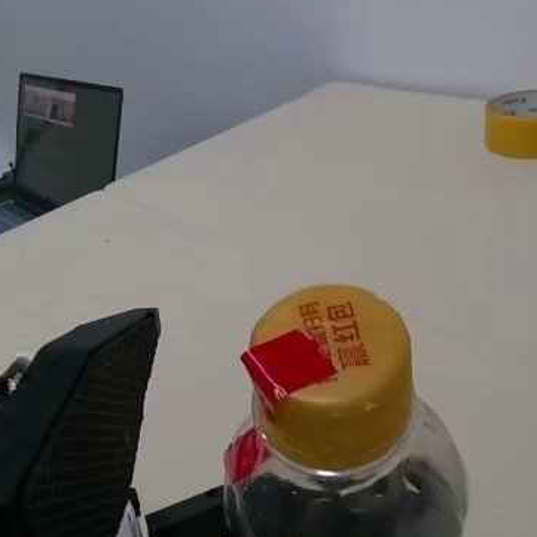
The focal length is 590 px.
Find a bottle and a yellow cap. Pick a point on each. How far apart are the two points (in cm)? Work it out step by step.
Bottle: at (347, 500), depth ≈ 11.5 cm
Yellow cap: at (339, 423), depth ≈ 10.0 cm
Difference in the image plane ≈ 1.9 cm
Depth difference = 11.5 − 10.0 = 1.5 cm
Distance = √(difference in the image plane² + depth difference²) = √(1.9² + 1.5²) = 2.4 cm
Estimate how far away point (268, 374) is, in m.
0.103
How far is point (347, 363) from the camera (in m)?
0.103
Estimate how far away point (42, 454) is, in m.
0.060
